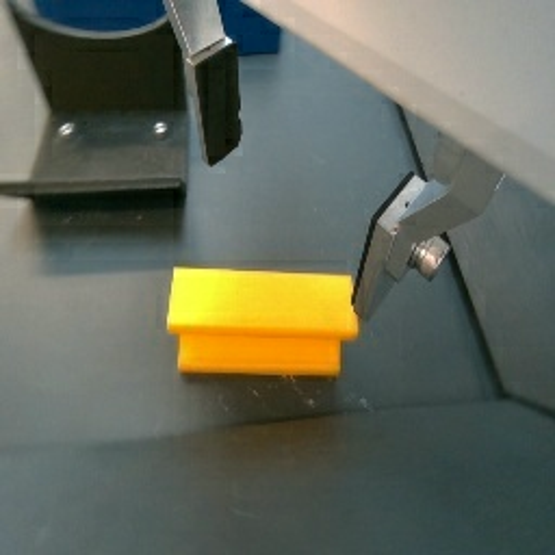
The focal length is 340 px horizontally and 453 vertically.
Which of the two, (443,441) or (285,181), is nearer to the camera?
(443,441)

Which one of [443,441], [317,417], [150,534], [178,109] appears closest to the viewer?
[150,534]

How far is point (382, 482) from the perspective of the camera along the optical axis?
0.500ft

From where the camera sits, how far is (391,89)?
7.4 centimetres

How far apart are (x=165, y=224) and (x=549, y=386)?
263 millimetres

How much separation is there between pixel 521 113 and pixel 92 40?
11.48 inches

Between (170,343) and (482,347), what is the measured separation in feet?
0.698

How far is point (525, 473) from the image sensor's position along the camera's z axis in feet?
0.511

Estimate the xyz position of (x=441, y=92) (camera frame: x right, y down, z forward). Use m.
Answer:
(0.034, -0.028, 0.068)

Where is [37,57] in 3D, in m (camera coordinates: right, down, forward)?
(-0.182, -0.129, 0.261)

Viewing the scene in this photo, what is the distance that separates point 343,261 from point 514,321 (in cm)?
11.4

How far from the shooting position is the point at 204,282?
0.184 metres

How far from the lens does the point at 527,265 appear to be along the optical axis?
0.220 m

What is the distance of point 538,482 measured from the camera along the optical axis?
15.1 centimetres

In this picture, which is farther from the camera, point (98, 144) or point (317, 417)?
point (98, 144)

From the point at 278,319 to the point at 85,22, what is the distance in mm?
290

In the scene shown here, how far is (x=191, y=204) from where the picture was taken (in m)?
0.268

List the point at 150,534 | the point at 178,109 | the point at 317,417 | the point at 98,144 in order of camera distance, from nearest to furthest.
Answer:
1. the point at 150,534
2. the point at 317,417
3. the point at 98,144
4. the point at 178,109

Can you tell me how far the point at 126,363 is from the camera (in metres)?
0.210

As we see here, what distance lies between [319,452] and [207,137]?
12.8cm

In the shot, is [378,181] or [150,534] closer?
[150,534]

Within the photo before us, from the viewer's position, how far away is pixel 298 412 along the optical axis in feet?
0.674

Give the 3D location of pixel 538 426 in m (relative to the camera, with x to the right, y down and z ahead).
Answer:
(0.148, 0.062, 0.185)
